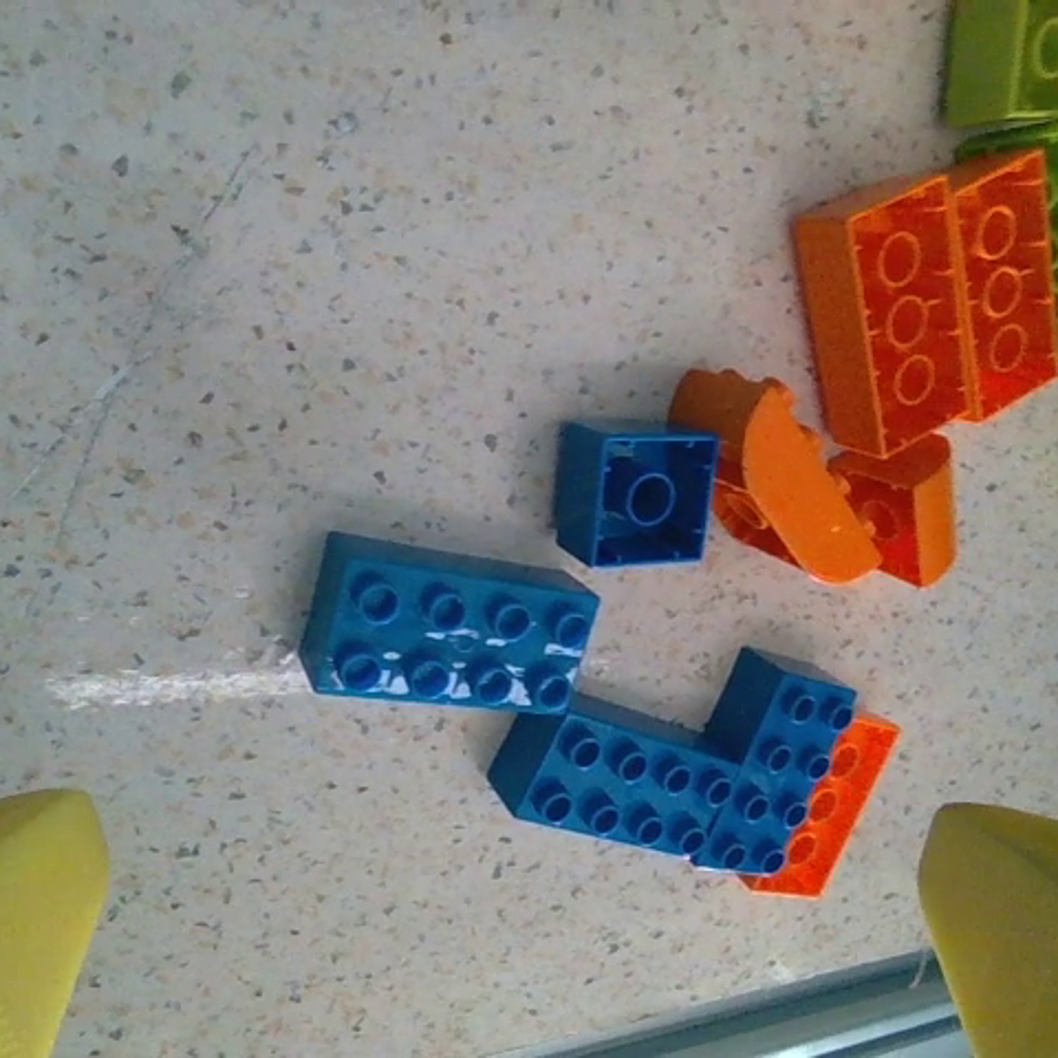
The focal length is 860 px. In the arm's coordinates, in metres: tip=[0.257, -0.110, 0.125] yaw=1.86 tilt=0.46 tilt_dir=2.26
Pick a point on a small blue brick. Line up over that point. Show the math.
Small blue brick: at (613, 772)
Spot straight below the gripper: (302, 542)
Offset right in the image ~ 0.072 m
Offset up in the image ~ -0.066 m
Image right, in the arm's axes = (cos(yaw), sin(yaw)) = (cos(1.86), sin(1.86)) = (-0.285, 0.958)
Image up, in the arm's axes = (-sin(yaw), cos(yaw)) = (-0.958, -0.285)
Move = offset right * image right + offset up * image up = 0.072 * (-0.285, 0.958) + (-0.066) * (-0.958, -0.285) = (0.043, 0.088) m
Target = tip + move = (0.257, -0.110) + (0.043, 0.088) = (0.300, -0.022) m
Length of the move = sqrt(0.043**2 + 0.088**2) = 0.098 m
Lined up to begin with (within 0.02 m)? 0.098 >= 0.02, so no
